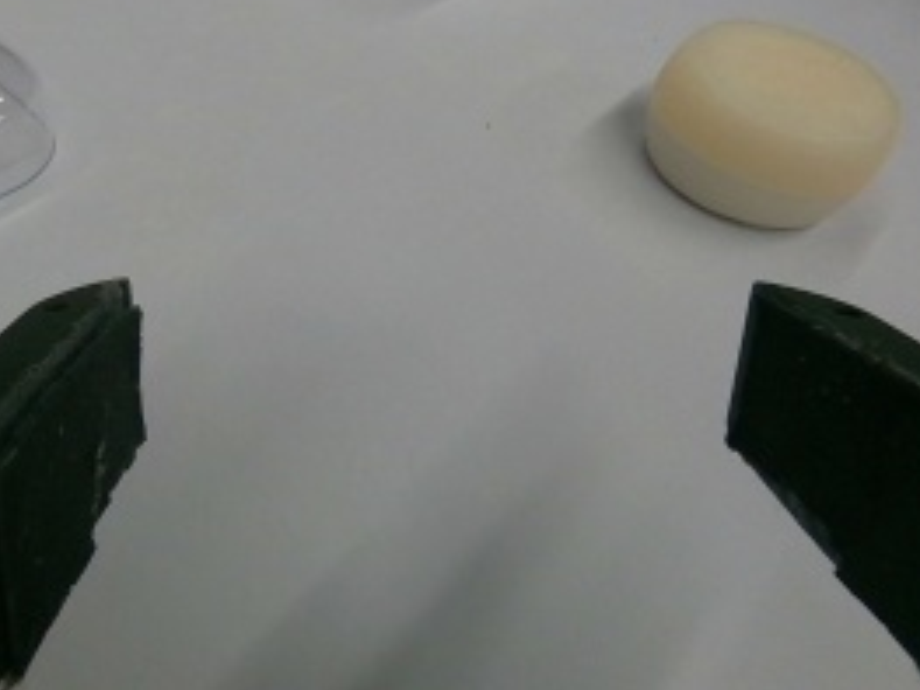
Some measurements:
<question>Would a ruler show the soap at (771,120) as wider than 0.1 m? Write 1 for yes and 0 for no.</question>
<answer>0</answer>
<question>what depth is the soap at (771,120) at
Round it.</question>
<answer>21 cm</answer>
